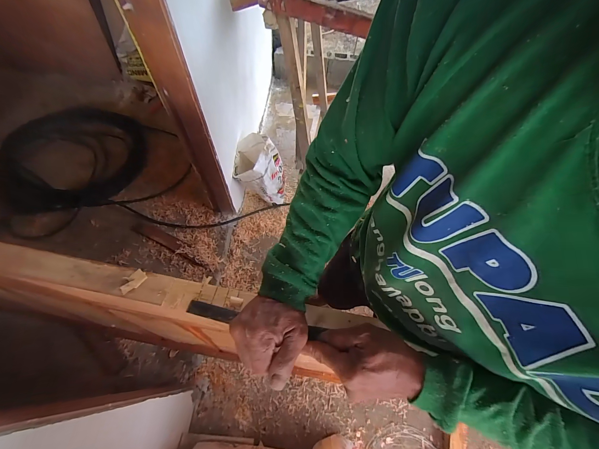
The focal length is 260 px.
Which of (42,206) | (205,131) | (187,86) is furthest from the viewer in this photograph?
(42,206)

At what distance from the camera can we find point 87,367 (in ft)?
3.187

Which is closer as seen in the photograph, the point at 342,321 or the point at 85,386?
the point at 342,321

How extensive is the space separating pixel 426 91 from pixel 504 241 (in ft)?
0.394

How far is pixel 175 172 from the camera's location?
5.037 ft

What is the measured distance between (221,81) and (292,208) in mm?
1844

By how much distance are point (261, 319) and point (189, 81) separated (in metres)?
0.728

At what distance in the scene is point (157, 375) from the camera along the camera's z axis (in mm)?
1012

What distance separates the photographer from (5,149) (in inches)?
51.81

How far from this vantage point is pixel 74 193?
1.364 m

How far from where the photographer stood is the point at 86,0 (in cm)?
147.6

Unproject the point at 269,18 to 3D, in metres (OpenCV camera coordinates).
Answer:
(-0.092, -0.628, 0.787)

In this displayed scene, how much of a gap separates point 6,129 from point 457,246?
2450mm

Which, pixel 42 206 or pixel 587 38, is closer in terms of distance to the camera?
pixel 587 38

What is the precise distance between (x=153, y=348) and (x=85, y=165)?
118.7cm

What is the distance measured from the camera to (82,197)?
4.516ft

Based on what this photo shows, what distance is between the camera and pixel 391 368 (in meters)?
0.271

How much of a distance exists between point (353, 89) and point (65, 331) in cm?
131.8

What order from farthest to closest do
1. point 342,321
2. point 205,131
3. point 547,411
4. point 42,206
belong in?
point 42,206
point 205,131
point 342,321
point 547,411

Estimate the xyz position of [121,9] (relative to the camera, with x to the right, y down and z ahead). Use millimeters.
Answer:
(-403, -490, 587)

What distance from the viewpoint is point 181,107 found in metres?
0.830

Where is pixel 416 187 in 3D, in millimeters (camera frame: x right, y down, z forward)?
(104, -33, 230)
